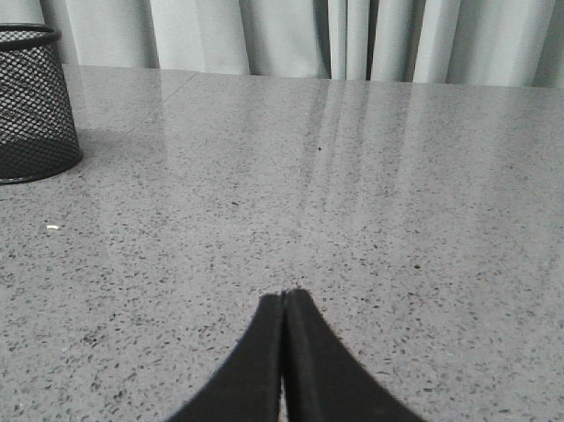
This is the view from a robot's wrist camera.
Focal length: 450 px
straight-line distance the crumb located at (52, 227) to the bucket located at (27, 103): 9 centimeters.
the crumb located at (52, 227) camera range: 28 centimeters.
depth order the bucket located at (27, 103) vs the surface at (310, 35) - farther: The surface at (310, 35).
